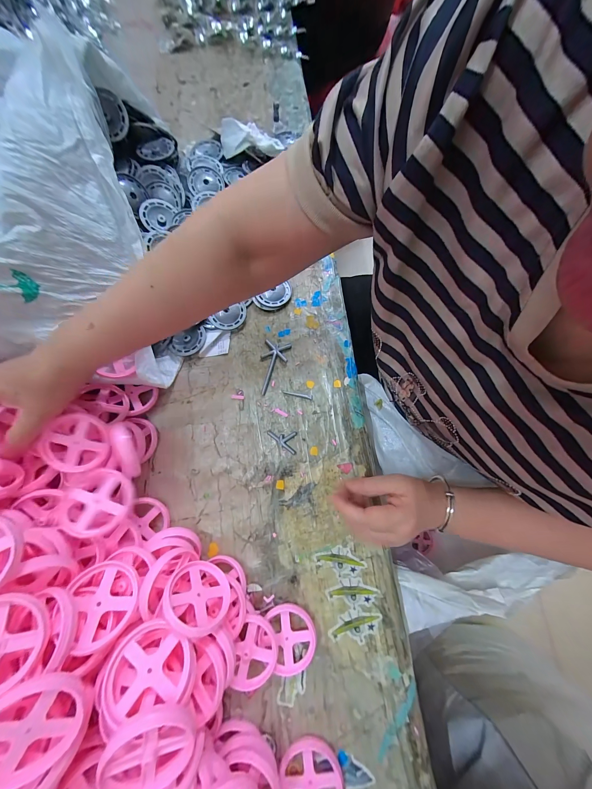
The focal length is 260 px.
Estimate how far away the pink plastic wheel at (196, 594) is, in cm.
25.6
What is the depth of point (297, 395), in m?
0.363
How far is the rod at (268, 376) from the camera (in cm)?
37.4
